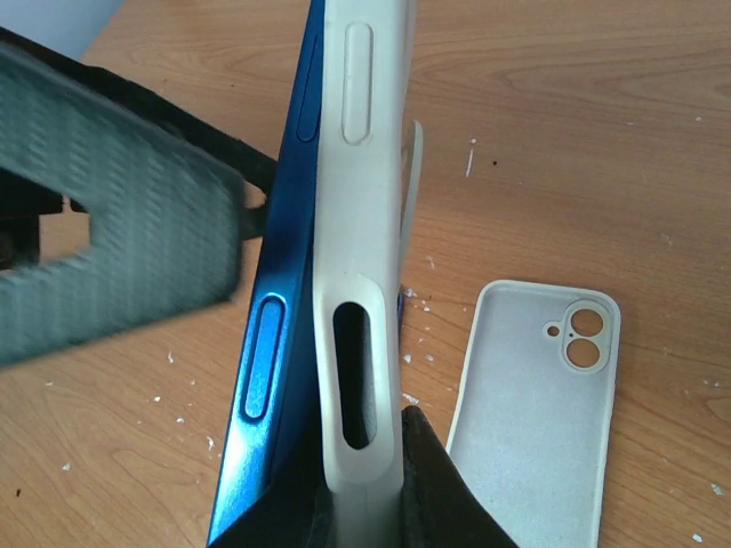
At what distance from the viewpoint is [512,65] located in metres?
0.343

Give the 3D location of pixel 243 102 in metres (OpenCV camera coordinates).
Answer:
(-0.122, -0.171, 0.448)

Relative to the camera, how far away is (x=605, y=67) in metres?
0.311

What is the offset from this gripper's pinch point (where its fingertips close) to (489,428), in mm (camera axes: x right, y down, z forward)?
(66, 52, 145)

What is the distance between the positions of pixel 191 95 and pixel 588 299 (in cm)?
44.7

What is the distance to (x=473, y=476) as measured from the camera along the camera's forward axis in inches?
9.20

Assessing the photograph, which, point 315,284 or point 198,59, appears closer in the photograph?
point 315,284

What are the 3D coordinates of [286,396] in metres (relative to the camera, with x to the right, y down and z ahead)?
(-0.012, 0.019, 0.067)

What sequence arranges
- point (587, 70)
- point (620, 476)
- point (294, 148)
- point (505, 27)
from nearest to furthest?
point (294, 148) → point (620, 476) → point (587, 70) → point (505, 27)

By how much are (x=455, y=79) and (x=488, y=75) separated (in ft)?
0.086

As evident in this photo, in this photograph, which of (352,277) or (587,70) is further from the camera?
(587,70)

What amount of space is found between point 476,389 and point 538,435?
39mm

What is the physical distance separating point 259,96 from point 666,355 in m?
0.401

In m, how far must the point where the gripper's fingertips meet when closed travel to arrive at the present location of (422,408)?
0.175

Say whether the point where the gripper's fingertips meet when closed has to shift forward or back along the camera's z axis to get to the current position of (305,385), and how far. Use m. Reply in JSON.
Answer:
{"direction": "back", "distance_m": 0.025}

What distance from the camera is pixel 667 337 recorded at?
9.09 inches

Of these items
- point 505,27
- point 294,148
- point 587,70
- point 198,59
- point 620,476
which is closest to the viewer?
point 294,148

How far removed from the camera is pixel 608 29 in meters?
0.324

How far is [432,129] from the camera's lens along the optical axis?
0.345m

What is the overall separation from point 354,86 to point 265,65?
1.476 feet

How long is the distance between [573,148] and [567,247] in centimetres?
7.3

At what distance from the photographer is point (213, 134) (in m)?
0.138

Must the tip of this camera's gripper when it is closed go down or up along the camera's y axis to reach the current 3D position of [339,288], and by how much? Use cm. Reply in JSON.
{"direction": "up", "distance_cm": 3.0}

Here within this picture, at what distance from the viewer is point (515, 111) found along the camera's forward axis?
0.324 meters

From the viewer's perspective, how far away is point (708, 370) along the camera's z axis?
219mm

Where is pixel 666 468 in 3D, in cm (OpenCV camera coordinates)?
(14.3, 9.3, 20.9)

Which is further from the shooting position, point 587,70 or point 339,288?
point 587,70
